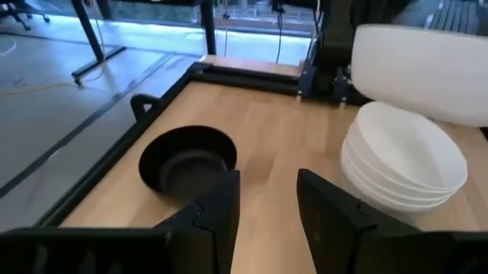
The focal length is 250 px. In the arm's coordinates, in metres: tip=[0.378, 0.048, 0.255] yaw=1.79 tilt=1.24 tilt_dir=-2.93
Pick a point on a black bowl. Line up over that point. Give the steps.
Black bowl: pixel (188, 156)
Going straight down, the gripper lands: below the image
Offset right in the image ≈ -0.118 m
Offset up in the image ≈ 0.275 m
Image right, in the arm's axes = (cos(yaw), sin(yaw)) = (cos(1.79), sin(1.79)) = (-0.217, 0.976)
Image up, in the arm's axes = (-sin(yaw), cos(yaw)) = (-0.976, -0.217)
Move = offset right * image right + offset up * image up = -0.118 * (-0.217, 0.976) + 0.275 * (-0.976, -0.217) = (-0.243, -0.175) m
Target = tip + move = (0.378, 0.048) + (-0.243, -0.175) = (0.135, -0.127) m
Length of the move = sqrt((-0.243)^2 + (-0.175)^2) = 0.299 m
Already lined up (within 0.02 m)? 0.299 >= 0.02, so no
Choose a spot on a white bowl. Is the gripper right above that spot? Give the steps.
White bowl: pixel (419, 154)
Going straight down, the gripper lands: below the image
Offset right in the image ≈ 0.248 m
Offset up in the image ≈ 0.196 m
Image right, in the arm's axes = (cos(yaw), sin(yaw)) = (cos(1.79), sin(1.79)) = (-0.217, 0.976)
Image up, in the arm's axes = (-sin(yaw), cos(yaw)) = (-0.976, -0.217)
Move = offset right * image right + offset up * image up = 0.248 * (-0.217, 0.976) + 0.196 * (-0.976, -0.217) = (-0.245, 0.200) m
Target = tip + move = (0.378, 0.048) + (-0.245, 0.200) = (0.133, 0.248) m
Length of the move = sqrt((-0.245)^2 + 0.200^2) = 0.316 m
Lined up (within 0.02 m)? 0.316 >= 0.02, so no
